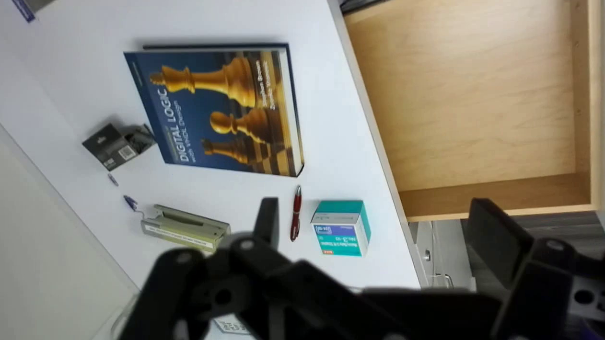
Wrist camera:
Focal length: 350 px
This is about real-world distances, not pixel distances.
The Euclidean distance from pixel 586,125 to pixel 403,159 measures 27.7 centimeters.
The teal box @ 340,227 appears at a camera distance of 53.6 centimeters.
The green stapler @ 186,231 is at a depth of 69.3 centimeters.
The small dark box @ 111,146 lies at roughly 63.8 centimeters from the camera.
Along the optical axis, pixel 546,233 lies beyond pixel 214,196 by 74.5 centimeters.
